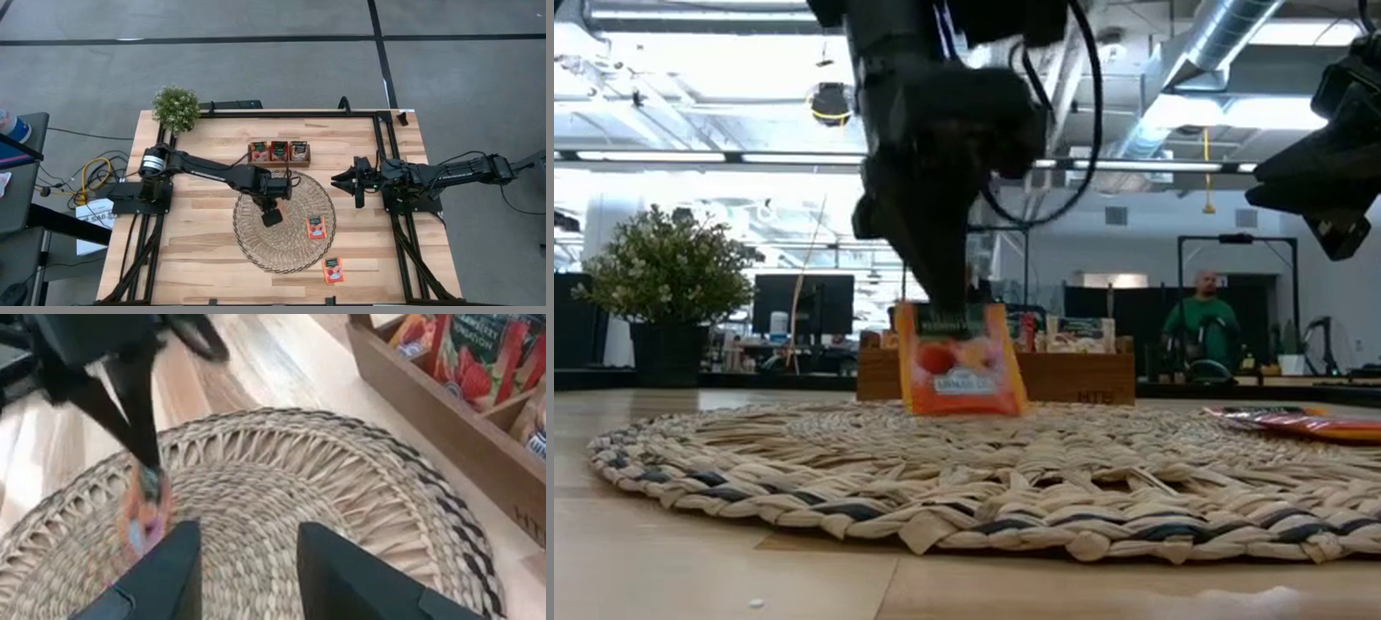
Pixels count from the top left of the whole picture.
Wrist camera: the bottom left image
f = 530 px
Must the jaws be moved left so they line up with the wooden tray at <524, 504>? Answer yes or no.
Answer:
No
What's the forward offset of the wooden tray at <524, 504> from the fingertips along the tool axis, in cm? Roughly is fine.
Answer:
13 cm in the pointing direction.
